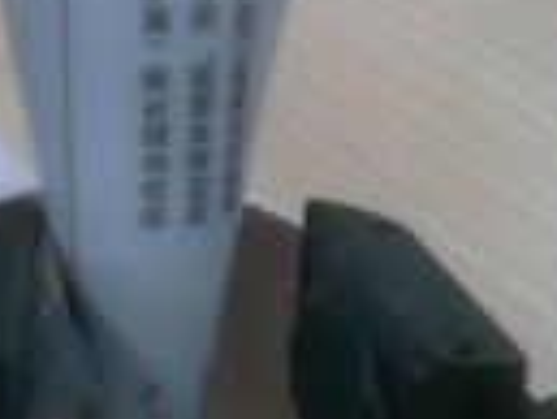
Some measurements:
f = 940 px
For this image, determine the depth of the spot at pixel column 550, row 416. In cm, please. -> About 7 cm.
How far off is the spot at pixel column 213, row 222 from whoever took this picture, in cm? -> About 8 cm.
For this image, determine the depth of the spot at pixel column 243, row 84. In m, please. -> I'd estimate 0.07 m.
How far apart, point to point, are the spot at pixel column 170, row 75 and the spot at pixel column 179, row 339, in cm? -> Straight line: 2 cm.
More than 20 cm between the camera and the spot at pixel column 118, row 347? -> No.
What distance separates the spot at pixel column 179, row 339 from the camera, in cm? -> It's roughly 8 cm from the lens.
